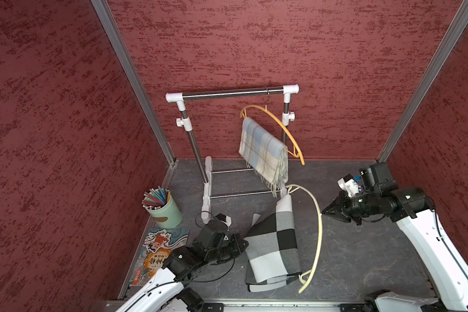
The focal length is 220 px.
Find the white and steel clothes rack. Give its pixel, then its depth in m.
(204, 166), 1.155 m
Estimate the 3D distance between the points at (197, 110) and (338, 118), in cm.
67.5
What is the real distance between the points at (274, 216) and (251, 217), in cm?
21.9
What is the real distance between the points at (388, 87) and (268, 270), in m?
0.895
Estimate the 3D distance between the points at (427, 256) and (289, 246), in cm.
39.1
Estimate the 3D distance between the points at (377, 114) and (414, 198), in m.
0.715
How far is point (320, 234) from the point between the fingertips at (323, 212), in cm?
7.0
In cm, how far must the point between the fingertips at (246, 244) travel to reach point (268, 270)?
11.2
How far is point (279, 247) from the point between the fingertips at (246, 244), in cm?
11.8
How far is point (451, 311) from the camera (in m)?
0.405
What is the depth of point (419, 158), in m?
0.968
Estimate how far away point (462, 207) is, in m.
0.753
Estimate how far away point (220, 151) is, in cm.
123.2
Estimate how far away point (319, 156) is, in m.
1.257
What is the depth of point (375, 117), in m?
1.059
